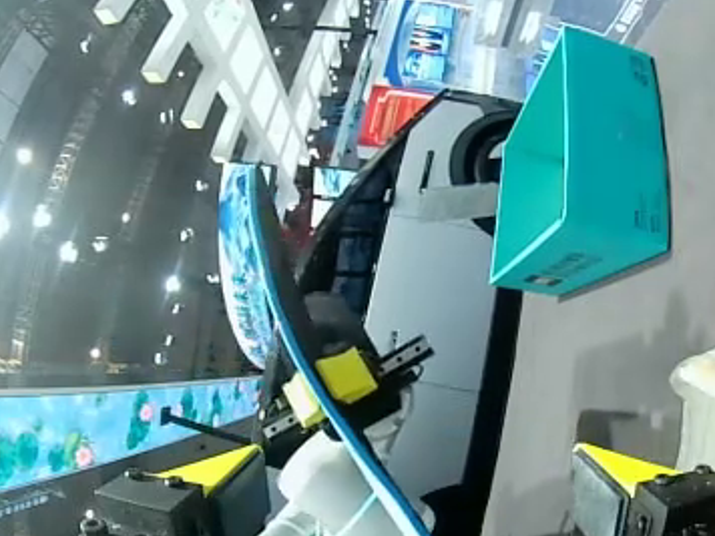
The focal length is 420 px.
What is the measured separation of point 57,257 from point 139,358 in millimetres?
2100

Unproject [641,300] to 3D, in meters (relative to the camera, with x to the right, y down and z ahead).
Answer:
(0.343, 0.034, 0.434)

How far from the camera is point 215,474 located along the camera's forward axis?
0.283 feet

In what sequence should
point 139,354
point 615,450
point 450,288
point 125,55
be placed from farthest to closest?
point 139,354, point 125,55, point 450,288, point 615,450

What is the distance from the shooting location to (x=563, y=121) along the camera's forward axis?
0.660 meters

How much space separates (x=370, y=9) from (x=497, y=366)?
7772mm

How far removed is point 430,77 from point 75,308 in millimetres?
6723

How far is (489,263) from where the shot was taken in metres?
2.733

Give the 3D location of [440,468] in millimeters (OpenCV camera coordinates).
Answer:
(503, 1270, 2447)

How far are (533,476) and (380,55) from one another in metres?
7.904

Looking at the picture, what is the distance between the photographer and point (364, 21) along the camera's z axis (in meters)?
7.553

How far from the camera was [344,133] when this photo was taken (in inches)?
290.31

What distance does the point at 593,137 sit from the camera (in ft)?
1.356

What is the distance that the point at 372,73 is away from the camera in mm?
7375

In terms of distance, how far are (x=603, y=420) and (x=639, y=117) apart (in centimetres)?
39.8

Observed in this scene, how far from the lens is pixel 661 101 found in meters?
0.418

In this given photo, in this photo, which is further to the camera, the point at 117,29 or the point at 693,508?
the point at 117,29

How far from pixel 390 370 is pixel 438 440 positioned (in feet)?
8.110

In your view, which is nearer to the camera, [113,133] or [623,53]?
[623,53]

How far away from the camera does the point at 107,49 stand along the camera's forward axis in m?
4.584

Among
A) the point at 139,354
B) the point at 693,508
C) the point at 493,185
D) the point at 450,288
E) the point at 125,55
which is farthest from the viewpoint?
the point at 139,354

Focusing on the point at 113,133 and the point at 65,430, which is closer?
the point at 65,430

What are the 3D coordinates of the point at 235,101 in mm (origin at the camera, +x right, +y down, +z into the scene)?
(-2214, -2953, 6971)
